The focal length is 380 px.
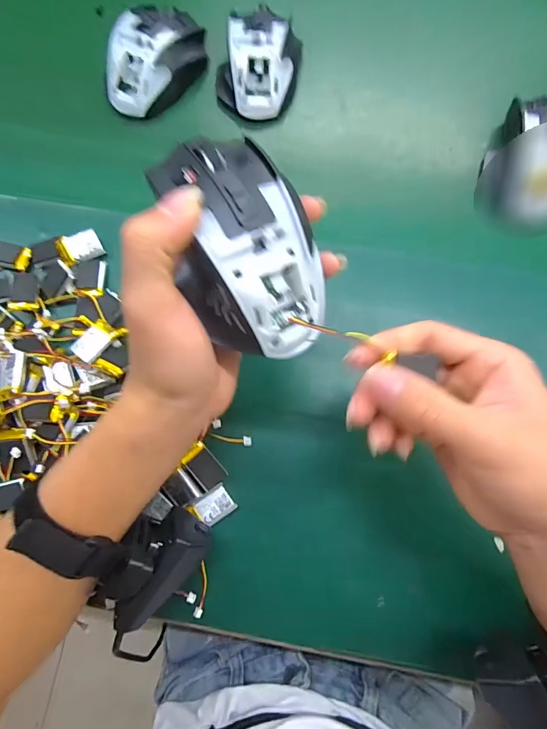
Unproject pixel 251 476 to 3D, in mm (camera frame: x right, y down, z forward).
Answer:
(-16, 82, 278)

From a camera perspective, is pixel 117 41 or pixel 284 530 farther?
pixel 117 41

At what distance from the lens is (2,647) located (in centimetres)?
21.1

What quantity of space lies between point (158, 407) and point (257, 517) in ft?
0.439

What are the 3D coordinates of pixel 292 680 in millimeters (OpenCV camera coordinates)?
(17, 285, 342)

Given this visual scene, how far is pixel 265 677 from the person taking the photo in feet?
1.153

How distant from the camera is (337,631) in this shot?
252 millimetres

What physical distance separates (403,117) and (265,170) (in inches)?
10.68

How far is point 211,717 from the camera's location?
13.00 inches

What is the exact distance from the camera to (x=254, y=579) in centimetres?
26.3

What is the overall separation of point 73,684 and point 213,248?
4.108 ft

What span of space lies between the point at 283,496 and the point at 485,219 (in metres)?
0.302

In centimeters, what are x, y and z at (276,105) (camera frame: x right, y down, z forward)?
(0.3, -23.8, 34.7)

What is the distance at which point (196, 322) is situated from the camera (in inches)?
6.85

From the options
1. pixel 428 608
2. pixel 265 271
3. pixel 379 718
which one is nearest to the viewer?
pixel 265 271

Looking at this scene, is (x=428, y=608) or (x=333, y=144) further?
(x=333, y=144)

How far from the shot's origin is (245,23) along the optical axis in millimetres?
336

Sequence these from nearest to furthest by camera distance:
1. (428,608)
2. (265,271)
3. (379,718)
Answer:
(265,271) → (428,608) → (379,718)

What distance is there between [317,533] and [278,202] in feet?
0.726

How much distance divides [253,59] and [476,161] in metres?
0.219

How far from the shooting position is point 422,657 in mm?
239

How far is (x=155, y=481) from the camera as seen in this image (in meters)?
0.215
